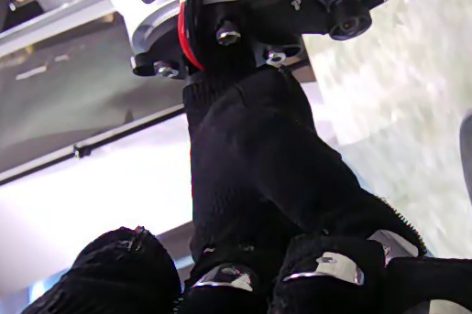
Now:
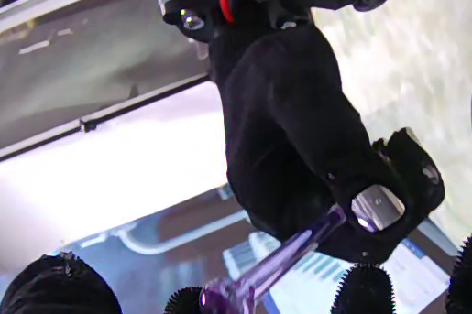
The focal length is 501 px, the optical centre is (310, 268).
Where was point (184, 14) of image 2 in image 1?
[156, 65]
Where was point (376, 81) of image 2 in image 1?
[367, 108]
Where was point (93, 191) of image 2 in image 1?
[88, 215]
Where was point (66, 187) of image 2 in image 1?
[62, 210]
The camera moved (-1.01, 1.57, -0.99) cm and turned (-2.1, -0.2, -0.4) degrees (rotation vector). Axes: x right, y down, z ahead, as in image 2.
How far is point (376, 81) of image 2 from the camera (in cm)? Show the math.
Match in image 1: (367, 108)
Lens distortion: small
With the camera's turn undone = (367, 108) rotated by (2.1, 0.2, 0.4) degrees = (371, 88)
Parallax in y = 88 − 81 = 7 px, too small to triangulate
Depth by eye ≈ 74.2 cm
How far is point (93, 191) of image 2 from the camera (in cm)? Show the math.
Match in image 1: (88, 215)
Lens distortion: small
With the camera's turn undone = (88, 215) rotated by (2.1, 0.2, 0.4) degrees = (90, 195)
Parallax in y = 195 − 191 = 4 px, too small to triangulate
Depth by eye ≈ 242.8 cm
